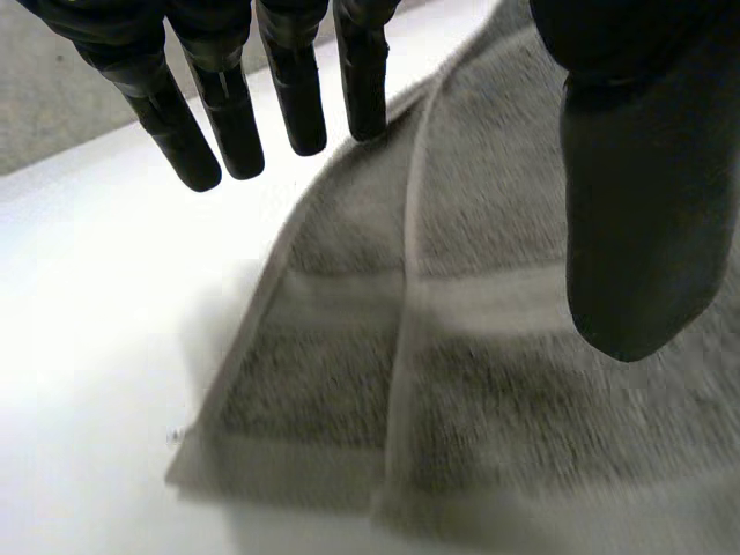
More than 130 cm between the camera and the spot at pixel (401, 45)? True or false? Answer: false
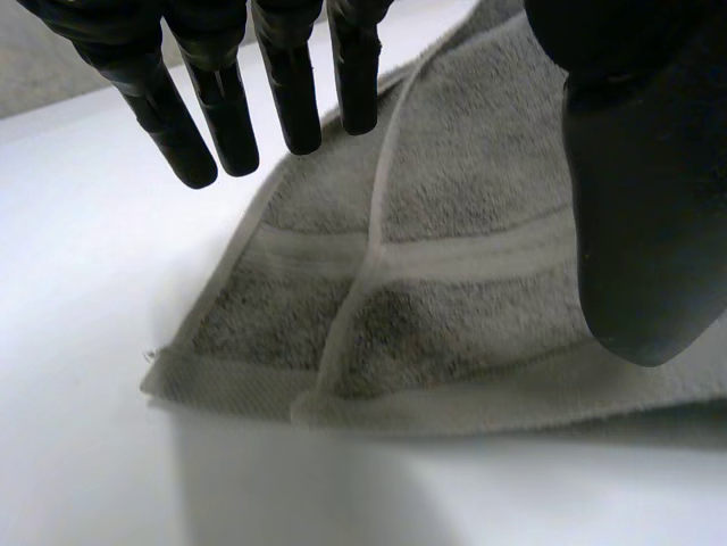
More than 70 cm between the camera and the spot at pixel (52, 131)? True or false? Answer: false
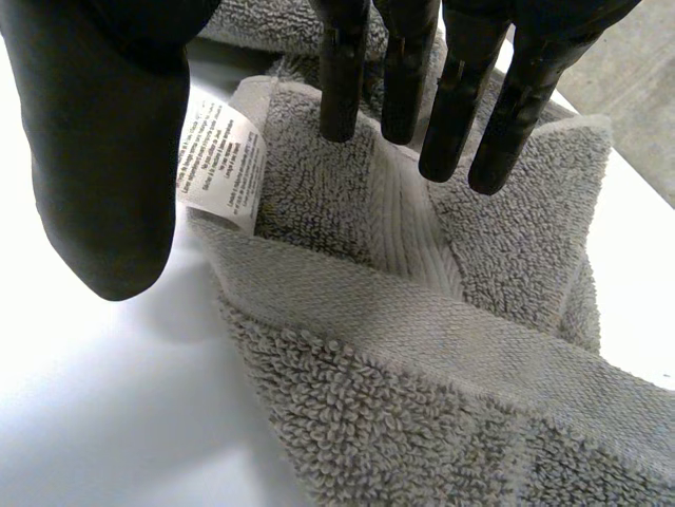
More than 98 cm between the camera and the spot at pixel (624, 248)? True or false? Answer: false
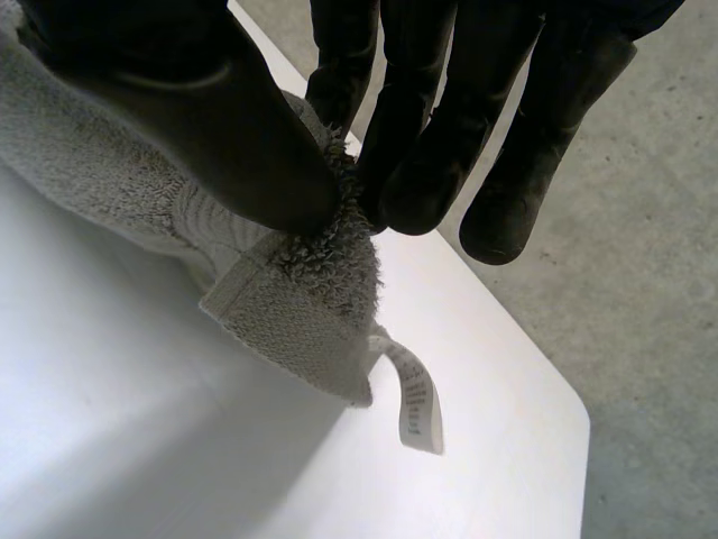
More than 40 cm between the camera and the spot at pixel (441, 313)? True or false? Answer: true
